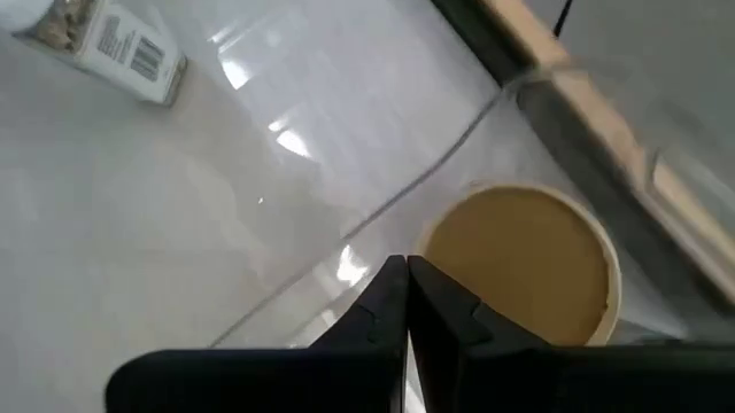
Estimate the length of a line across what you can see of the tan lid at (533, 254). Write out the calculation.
Actual span ≈ 5.8 cm
Edge pixels: (460, 201), (618, 316)
Span in the image = sqrt((618 - 460)^2 + (316 - 201)^2) = 195 px
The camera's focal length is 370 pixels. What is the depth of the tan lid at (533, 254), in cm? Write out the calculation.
Depth = focal length * actual span / span in the image = 370 * 5.8 / 195 = 11.0 cm
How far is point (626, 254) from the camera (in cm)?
20.7
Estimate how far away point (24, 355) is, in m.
0.278
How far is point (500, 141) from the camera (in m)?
0.230
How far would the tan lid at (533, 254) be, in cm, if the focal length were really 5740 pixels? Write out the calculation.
Depth = focal length * actual span / span in the image = 5740 * 5.8 / 195 = 170.7 cm
